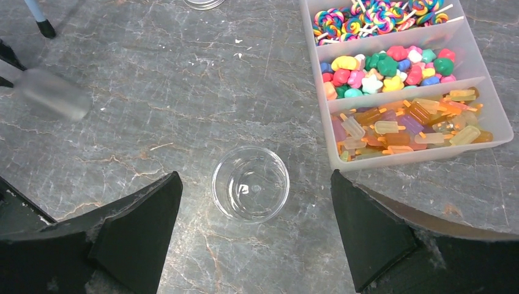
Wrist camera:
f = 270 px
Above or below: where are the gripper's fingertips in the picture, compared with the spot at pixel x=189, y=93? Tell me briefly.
The gripper's fingertips appear below the spot at pixel x=189, y=93 in the picture.
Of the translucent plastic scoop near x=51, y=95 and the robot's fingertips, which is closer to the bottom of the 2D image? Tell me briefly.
The robot's fingertips are nearer the bottom of the 2D image than the translucent plastic scoop near x=51, y=95.
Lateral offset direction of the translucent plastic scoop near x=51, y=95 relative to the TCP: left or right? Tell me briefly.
Relative to my fingers, the translucent plastic scoop near x=51, y=95 is on my left.
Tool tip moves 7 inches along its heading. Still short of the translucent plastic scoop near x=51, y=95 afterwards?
yes
